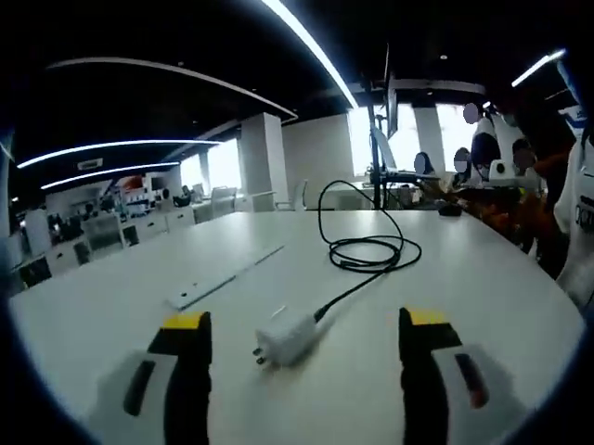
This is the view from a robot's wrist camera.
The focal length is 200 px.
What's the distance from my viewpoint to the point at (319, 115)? 5.03m
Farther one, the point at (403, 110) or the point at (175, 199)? The point at (403, 110)
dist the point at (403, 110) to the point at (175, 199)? 5.64m
